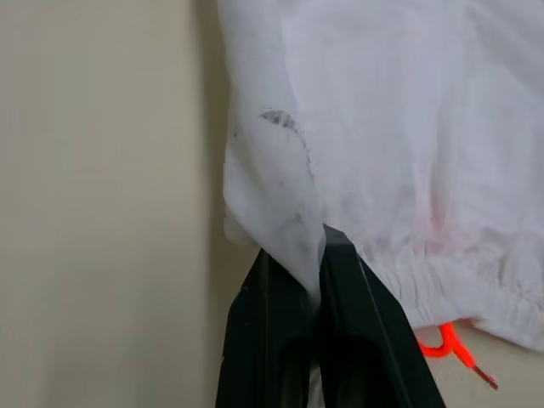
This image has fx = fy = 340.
1. Estimate how far from the lens point (472, 38) is.
approx. 16.1 cm
2. Estimate how far from the lens point (195, 119) is.
approx. 12.0 cm
3. Estimate how far from the lens point (170, 263) is.
approx. 10.8 cm
4. Estimate how far from the lens point (352, 223) is.
approx. 10.3 cm
5. Estimate how far from the lens point (380, 306) is.
approx. 6.1 cm
6. Estimate how far from the lens point (176, 19) is.
approx. 12.7 cm
7. Estimate the camera's range to point (242, 299).
approx. 6.0 cm
8. For the log: distance between point (352, 223) and point (176, 19)?
approx. 10.1 cm
